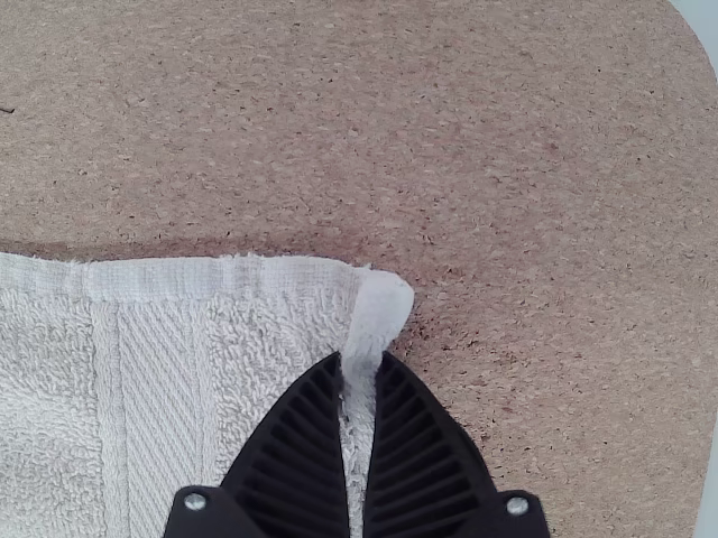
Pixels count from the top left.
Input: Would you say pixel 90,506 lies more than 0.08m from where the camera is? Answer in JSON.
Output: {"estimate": true}
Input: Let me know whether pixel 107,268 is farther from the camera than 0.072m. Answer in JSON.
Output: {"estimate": true}
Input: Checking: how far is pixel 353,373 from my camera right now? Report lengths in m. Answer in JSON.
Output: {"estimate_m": 0.128}
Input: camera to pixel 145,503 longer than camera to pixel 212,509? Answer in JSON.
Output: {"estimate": true}
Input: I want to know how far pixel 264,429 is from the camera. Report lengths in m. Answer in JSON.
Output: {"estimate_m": 0.112}
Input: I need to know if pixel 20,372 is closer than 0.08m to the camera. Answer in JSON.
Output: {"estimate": false}
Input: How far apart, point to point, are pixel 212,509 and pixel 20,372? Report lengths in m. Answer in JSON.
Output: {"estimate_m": 0.071}
